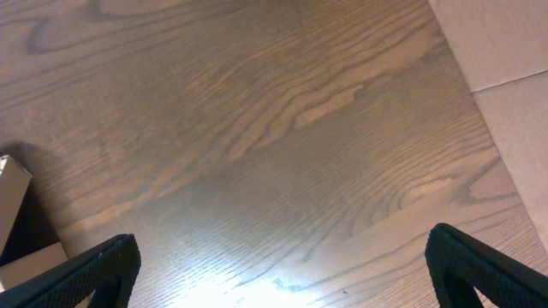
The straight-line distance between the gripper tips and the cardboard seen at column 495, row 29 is 45 centimeters.
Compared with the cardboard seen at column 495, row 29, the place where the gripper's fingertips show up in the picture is lower.
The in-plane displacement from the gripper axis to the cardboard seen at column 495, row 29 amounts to 30 centimeters right and 7 centimeters up.
